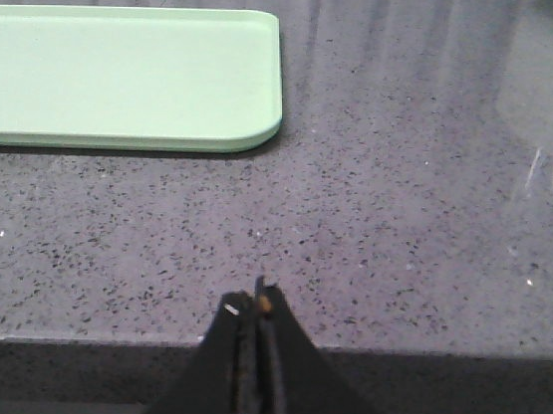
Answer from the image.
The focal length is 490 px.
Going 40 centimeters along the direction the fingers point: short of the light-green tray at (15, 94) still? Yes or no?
No.

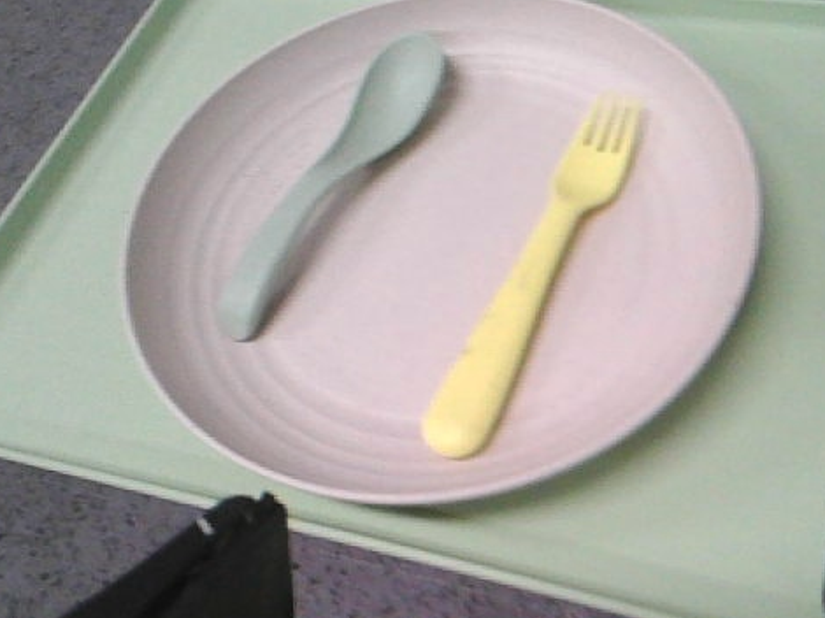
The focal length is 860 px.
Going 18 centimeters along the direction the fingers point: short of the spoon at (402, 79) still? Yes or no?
Yes.

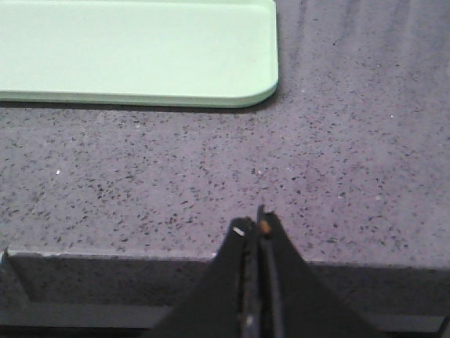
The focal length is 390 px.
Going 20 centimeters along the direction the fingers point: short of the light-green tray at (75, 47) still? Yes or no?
Yes.

